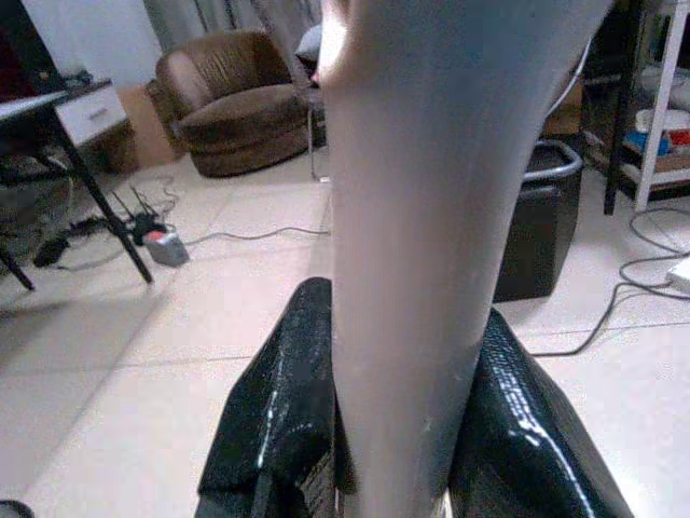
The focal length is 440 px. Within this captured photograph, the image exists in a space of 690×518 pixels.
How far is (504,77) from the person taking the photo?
0.05 metres

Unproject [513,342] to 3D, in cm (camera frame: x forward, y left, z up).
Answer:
(7.3, -2.8, -1.4)

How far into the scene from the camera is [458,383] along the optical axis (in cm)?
6.0

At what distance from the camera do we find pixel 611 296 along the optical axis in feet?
3.28

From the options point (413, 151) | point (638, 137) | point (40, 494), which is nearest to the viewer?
point (413, 151)

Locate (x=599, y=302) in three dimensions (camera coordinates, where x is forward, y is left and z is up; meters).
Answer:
(0.990, -0.572, -0.096)

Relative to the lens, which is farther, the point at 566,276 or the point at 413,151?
the point at 566,276

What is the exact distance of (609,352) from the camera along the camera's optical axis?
88.3cm

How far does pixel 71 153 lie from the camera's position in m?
1.21

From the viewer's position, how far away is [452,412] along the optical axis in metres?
0.06

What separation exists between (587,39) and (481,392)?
53mm

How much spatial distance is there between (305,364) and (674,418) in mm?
936

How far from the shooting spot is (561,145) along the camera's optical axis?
1024 millimetres

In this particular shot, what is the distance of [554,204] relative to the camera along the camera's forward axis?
908 millimetres

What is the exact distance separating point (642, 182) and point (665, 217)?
0.370 ft

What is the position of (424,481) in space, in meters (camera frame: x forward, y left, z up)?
(0.067, -0.012, -0.034)

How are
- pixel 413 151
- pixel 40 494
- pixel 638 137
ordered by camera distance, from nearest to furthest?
pixel 413 151
pixel 40 494
pixel 638 137

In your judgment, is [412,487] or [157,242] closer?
[412,487]

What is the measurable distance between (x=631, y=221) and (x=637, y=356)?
499 mm

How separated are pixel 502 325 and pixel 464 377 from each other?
21mm

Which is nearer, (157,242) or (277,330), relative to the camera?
(277,330)

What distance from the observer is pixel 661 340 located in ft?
2.89

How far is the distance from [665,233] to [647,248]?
3.39 inches
